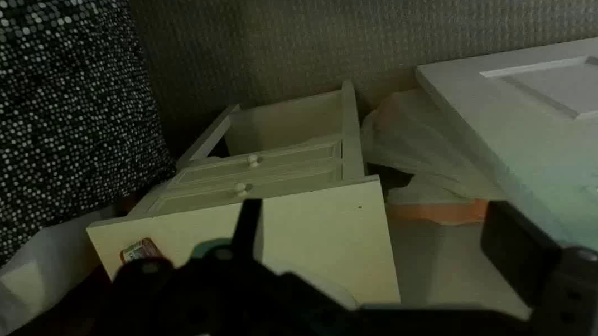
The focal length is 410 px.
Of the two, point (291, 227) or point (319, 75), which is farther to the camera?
point (319, 75)

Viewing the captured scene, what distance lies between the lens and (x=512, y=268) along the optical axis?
0.456ft

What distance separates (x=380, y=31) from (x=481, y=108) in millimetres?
476

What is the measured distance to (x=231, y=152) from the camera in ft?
3.671

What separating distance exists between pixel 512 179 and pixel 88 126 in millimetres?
534

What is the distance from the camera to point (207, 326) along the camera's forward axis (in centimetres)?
11.5

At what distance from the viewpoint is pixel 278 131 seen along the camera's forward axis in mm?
1079

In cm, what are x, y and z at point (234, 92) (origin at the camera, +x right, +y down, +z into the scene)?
(-18.2, -21.2, 114.3)

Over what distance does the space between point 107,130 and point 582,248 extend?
0.588 meters

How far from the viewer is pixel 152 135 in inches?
25.85

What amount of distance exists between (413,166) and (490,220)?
21.26 inches

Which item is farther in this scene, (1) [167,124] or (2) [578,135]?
(1) [167,124]

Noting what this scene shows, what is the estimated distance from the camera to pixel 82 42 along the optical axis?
0.554m

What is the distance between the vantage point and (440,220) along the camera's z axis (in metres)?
0.667

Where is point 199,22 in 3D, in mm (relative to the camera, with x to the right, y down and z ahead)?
(-259, -381, 1073)

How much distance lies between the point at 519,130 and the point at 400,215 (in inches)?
9.76

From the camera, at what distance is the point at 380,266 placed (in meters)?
0.530

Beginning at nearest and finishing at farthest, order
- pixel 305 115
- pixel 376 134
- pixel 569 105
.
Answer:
1. pixel 569 105
2. pixel 376 134
3. pixel 305 115

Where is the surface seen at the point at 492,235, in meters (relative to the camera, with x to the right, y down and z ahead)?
(0.072, 0.025, 0.153)

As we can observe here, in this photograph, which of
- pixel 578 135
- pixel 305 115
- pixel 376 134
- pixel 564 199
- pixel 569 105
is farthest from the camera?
pixel 305 115

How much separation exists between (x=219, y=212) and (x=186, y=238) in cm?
6.5

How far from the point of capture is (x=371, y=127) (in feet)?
3.044

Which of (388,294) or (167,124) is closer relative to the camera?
(388,294)
